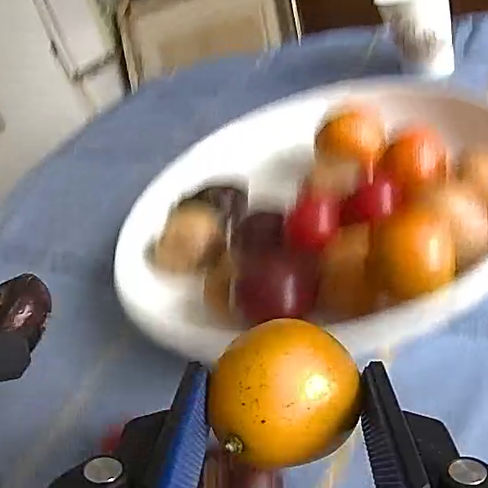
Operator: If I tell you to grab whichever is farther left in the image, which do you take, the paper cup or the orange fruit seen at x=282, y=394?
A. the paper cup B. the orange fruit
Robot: B. the orange fruit
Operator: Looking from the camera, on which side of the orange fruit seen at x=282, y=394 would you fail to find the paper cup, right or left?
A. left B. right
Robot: A. left
